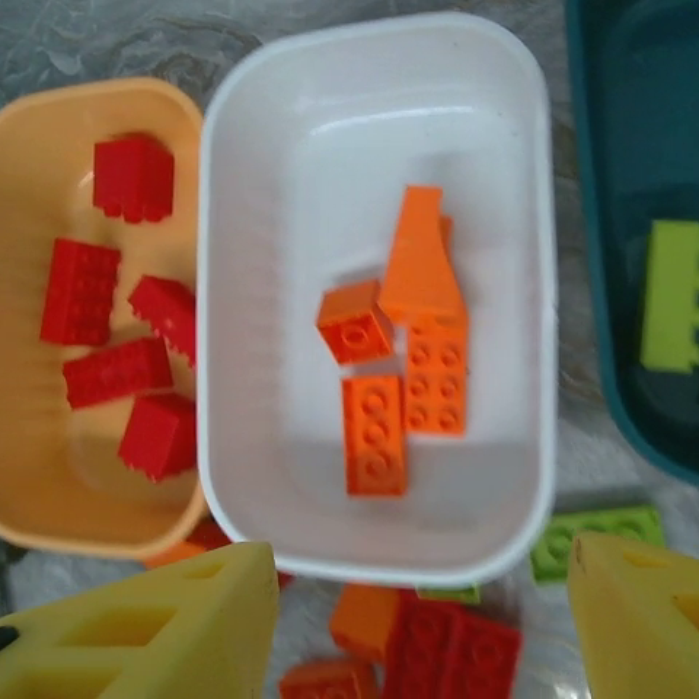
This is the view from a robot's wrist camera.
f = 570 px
Carrying the dark teal tray at pixel (x=673, y=79) to the orange brick at pixel (x=363, y=619) means a horizontal move to the left in the frame.
Left/right direction to push the dark teal tray at pixel (x=673, y=79) to the orange tray at pixel (x=45, y=476): left.
The horizontal direction the red block at pixel (x=82, y=277) must move in the image to reach the dark teal tray at pixel (x=673, y=79) is right.
Along the image's vertical axis, the dark teal tray at pixel (x=673, y=79) is displaced from the red block at pixel (x=82, y=277) in this direction: up.
Looking at the image, the dark teal tray at pixel (x=673, y=79) is positioned relative to the orange tray at pixel (x=45, y=476) in this vertical direction: up.
The orange brick at pixel (x=363, y=619) is the target; the vertical direction the dark teal tray at pixel (x=673, y=79) needs to travel in the image is down.
